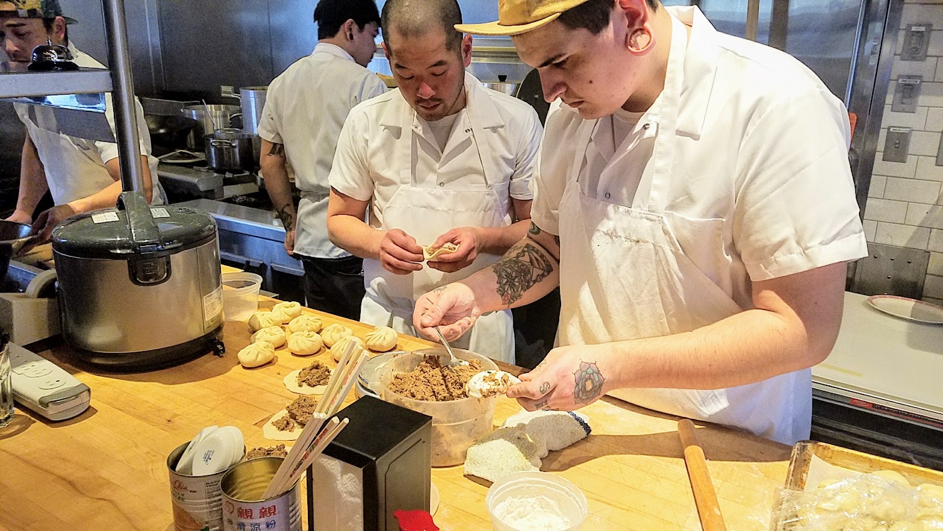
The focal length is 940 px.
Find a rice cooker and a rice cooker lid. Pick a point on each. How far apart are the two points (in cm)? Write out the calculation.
Rice cooker: pixel (140, 286), depth ≈ 221.2 cm
Rice cooker lid: pixel (120, 236), depth ≈ 220.7 cm
Gap across the image ≈ 12.6 cm
Depth gap = 221.2 - 220.7 = 0.5 cm
Distance = √(gap across the image² + depth gap²) = √(12.6² + 0.5²) = 12.6 cm
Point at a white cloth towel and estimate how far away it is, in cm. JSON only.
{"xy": [524, 442], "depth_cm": 193.1}
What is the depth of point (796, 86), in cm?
183.7
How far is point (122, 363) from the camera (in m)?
2.310
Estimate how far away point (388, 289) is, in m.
3.042
